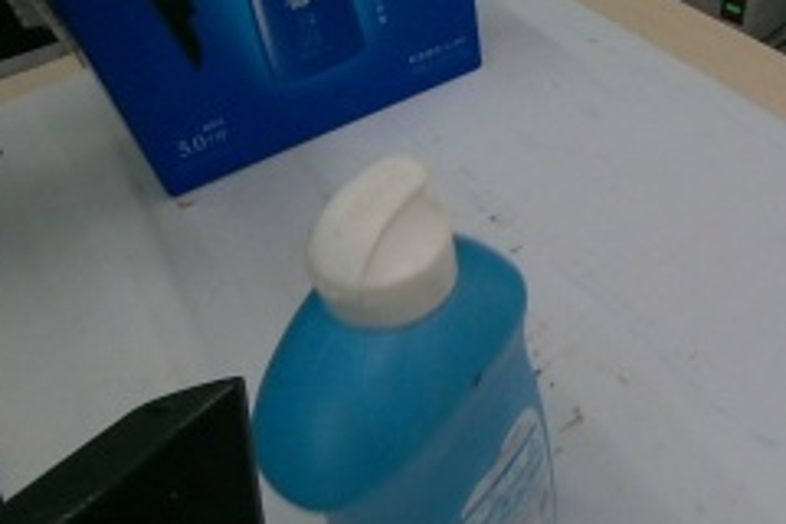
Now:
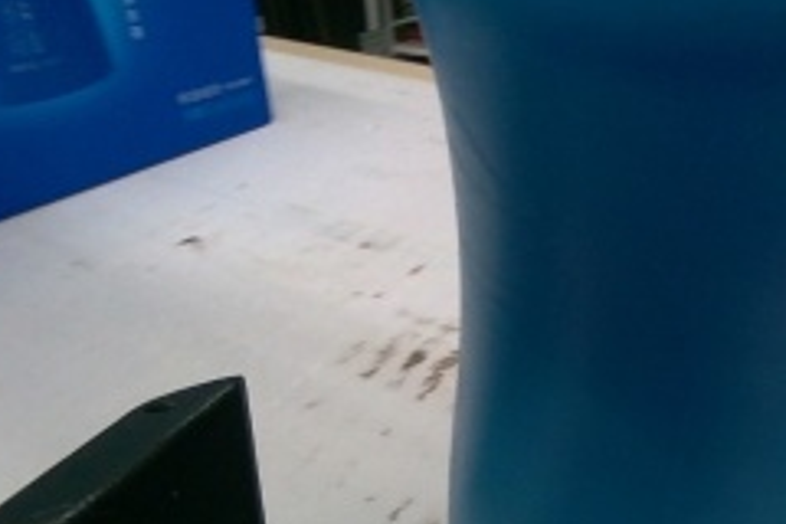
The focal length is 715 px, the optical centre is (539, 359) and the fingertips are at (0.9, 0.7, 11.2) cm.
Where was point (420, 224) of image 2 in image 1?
[537, 206]
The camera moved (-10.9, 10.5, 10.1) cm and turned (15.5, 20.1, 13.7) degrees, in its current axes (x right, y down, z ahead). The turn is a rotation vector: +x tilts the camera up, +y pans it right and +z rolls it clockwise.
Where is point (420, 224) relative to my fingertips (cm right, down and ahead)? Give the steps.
Same point in image 1: (537, 206)
Lens distortion: small
Corrected for the turn = (537, 206) rotated by (-15.5, -20.1, -13.7) degrees = (263, 435)
Parallax in y = 435 - 224 = 211 px
Pixels from centre = 435 - 359 = 76 px
Depth = (focal length · move down - pixels from centre · move ahead) / parallax = (715 · 10.5 - 76 · 10.1) / 211 = (7507.5 - 767.6) / 211 = 6739.9 / 211 = 31.9 cm
Right of the camera = (x - centre x) · depth / focal length = (420 - 539) · 31.9 / 715 = -5.3 cm
Down from the camera = (y - centre y) · depth / focal length = (224 - 359) · 31.9 / 715 = -6.0 cm
From the fingertips = (right, down, depth) - fingertips = (-5.3, -6.0, 31.9) - (0.9, 0.7, 11.2) = (-6.2, -6.7, 20.7) cm
Would closing now pinch that exact spot? no
